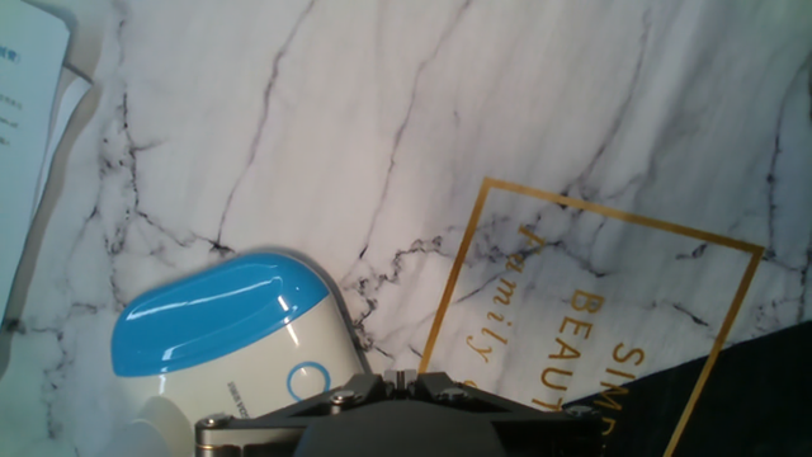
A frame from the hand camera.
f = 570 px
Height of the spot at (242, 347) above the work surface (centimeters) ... 3.3
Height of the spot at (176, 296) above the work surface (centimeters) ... 2.5
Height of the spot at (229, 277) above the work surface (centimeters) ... 2.3
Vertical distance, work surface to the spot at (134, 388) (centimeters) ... 2.9
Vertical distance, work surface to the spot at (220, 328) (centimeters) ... 3.1
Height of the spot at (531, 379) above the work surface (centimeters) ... 0.0
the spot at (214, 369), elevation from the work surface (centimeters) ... 3.4
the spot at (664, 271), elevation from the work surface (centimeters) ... 0.0
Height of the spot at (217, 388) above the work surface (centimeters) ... 3.4
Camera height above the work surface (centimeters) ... 36.1
